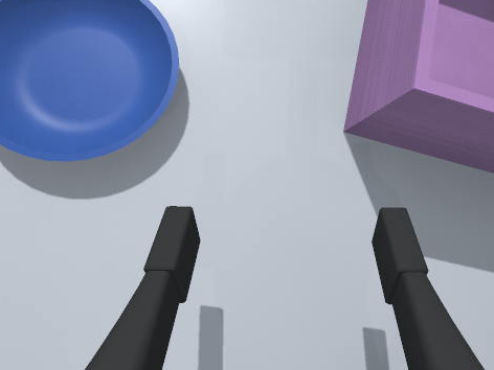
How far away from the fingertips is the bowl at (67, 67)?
4.8 inches
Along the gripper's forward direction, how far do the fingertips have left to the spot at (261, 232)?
1.0 inches
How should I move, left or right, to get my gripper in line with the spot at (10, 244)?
left
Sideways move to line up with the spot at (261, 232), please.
0.5 inches left
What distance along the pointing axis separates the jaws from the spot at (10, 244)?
0.4 inches
